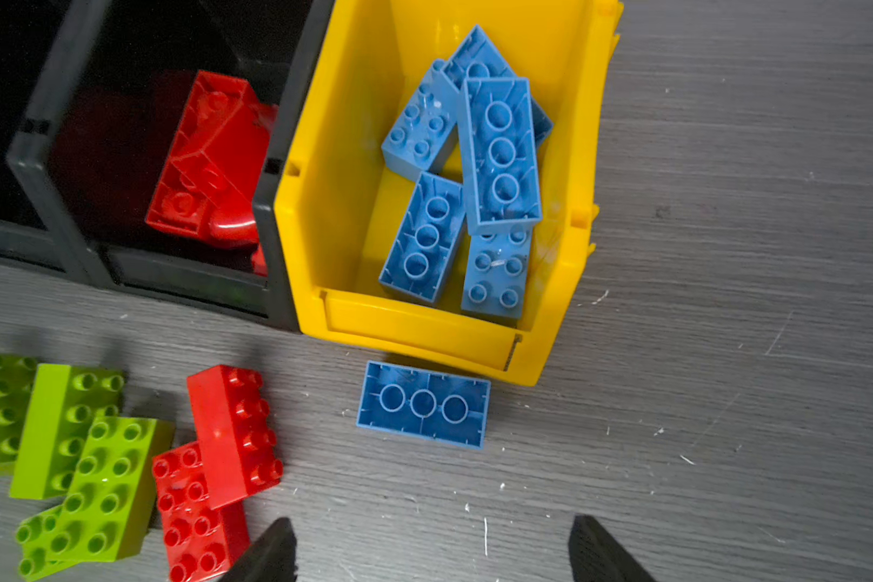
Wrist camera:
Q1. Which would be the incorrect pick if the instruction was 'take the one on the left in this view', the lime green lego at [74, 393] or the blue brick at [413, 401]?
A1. the blue brick

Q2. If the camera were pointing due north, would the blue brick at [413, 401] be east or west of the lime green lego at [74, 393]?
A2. east

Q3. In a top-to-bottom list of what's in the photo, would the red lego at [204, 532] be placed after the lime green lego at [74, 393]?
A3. yes

